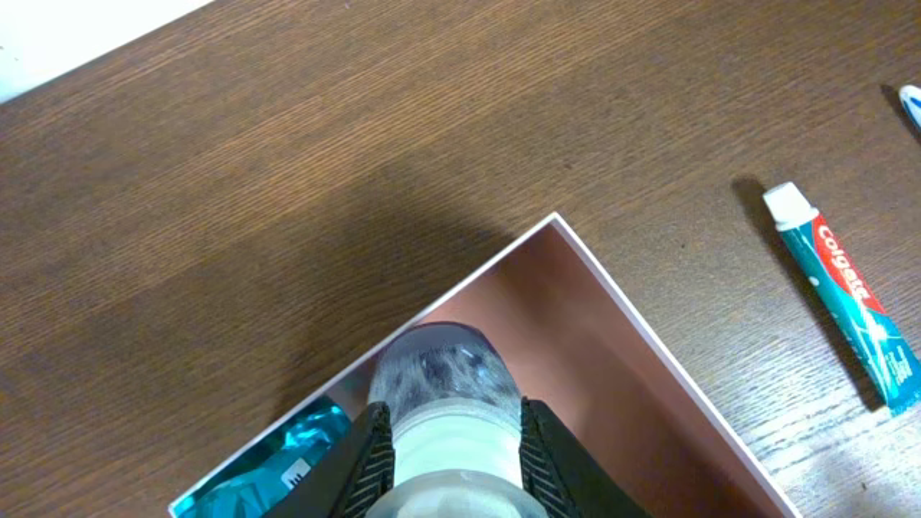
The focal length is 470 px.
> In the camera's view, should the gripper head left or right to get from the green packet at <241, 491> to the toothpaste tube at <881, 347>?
Right
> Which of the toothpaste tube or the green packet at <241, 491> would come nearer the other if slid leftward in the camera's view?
The toothpaste tube
